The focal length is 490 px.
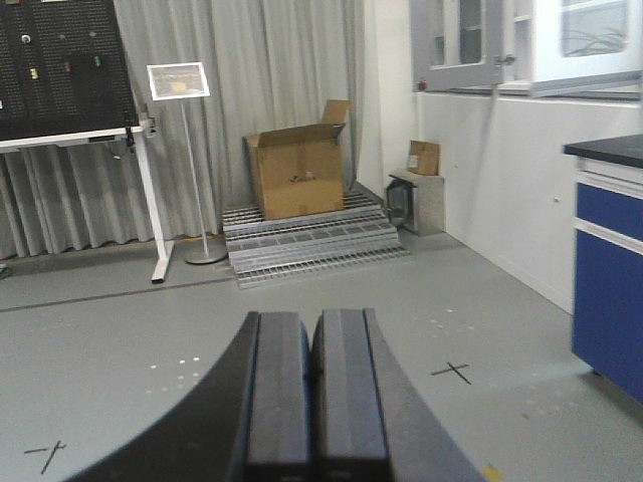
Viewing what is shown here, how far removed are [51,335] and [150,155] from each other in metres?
1.395

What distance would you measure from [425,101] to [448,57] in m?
0.854

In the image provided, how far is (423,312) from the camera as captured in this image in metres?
2.165

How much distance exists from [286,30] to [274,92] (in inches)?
15.90

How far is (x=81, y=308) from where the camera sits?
251.2 cm

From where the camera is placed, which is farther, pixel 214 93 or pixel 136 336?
pixel 214 93

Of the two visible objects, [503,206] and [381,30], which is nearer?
[503,206]

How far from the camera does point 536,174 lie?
214.8 centimetres

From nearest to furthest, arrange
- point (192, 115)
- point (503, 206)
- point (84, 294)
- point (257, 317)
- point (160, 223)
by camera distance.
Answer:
point (257, 317) → point (503, 206) → point (84, 294) → point (160, 223) → point (192, 115)

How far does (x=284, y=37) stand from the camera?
327.9 centimetres

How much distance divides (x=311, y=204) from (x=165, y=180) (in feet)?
3.463

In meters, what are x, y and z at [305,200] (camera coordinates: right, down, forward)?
(-0.028, -0.112, 2.976)

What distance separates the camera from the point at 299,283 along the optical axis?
8.421ft

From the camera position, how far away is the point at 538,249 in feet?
7.311

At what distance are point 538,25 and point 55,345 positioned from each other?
219.3 cm

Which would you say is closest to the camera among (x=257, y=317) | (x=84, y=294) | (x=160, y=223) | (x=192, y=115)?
(x=257, y=317)

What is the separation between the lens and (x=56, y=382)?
1.891 m

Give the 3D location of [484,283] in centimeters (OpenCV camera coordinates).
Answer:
(83.7, 31.2, 239.1)

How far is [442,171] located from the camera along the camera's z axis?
3076 millimetres

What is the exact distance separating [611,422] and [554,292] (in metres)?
0.778

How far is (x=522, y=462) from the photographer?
4.361 ft

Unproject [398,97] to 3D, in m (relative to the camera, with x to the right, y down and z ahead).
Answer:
(0.599, -0.827, 3.389)
